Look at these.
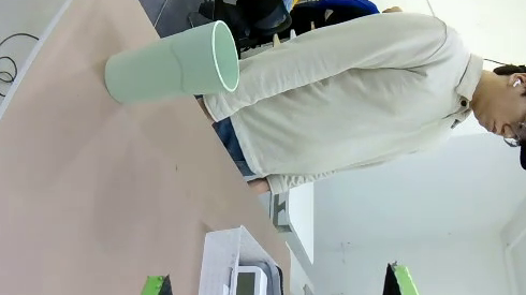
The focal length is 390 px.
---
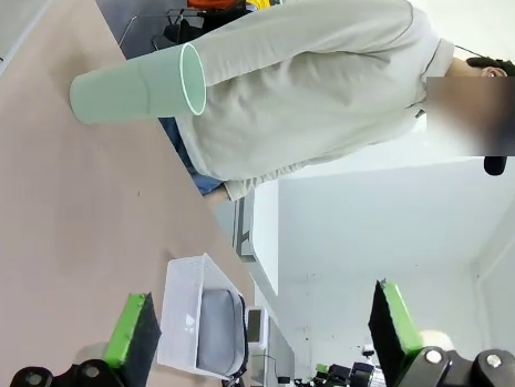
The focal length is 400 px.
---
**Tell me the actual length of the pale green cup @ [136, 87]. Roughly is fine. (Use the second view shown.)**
0.17 meters

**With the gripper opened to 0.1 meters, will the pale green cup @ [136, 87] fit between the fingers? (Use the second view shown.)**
Yes

